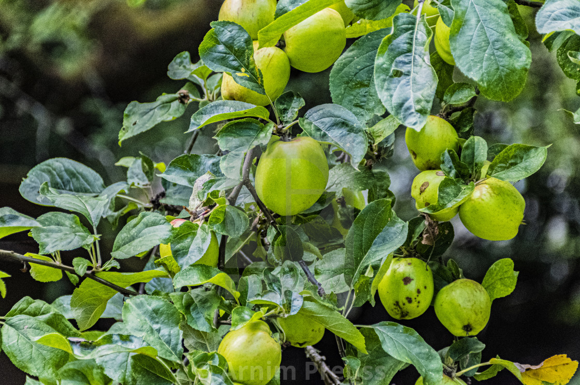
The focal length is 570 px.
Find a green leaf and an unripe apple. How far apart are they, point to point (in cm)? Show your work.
Green leaf: at (406, 71), depth ≈ 43.4 cm
Unripe apple: at (291, 174), depth ≈ 47.8 cm
Offset in the image plane ≈ 11.7 cm
Depth offset = 47.8 − 43.4 = 4.4 cm
Distance = √(offset in the image plane² + depth offset²) = √(11.7² + 4.4²) = 12.5 cm
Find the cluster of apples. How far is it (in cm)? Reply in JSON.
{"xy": [483, 201], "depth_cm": 51.2}
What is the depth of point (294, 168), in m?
0.476
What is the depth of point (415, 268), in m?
0.571
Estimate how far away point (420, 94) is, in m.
0.423
